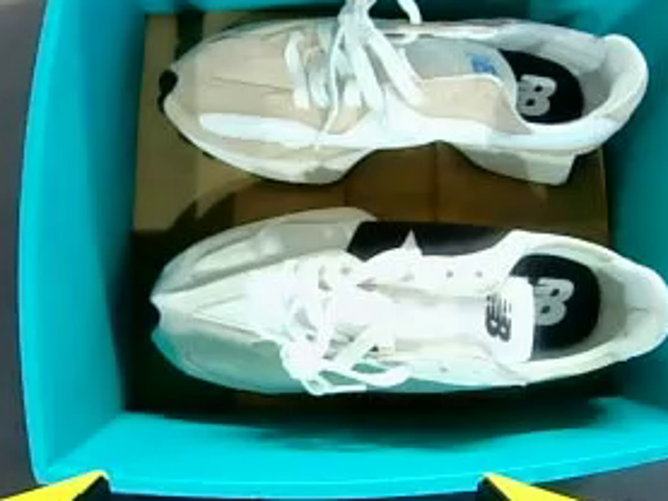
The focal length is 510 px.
Looking at point column 661, row 297 and point column 608, row 413, the camera sits closer to point column 661, row 297.
The teal shoebox @ column 73, row 213 is at a depth of 23 centimetres.
The straight-line distance between the teal shoebox @ column 73, row 213 and point column 34, row 333 is 7 centimetres.
Measured in 3D, the distance from point column 389, row 326 to point column 167, row 283 is 13 centimetres.
Point column 34, row 333 sits 19 centimetres from the camera.
